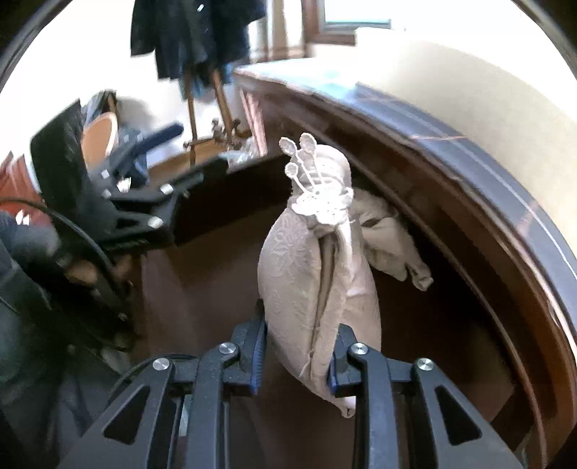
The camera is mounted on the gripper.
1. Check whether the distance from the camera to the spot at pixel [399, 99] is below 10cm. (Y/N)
N
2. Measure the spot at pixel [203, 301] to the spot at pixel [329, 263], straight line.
19.2cm
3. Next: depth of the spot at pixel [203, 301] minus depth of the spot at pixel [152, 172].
-122.1cm
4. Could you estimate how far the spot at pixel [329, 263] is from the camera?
8.0cm
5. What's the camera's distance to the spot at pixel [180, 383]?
6.3cm
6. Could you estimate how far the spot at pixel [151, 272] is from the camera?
25.1cm
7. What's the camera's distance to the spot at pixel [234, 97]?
124.9cm
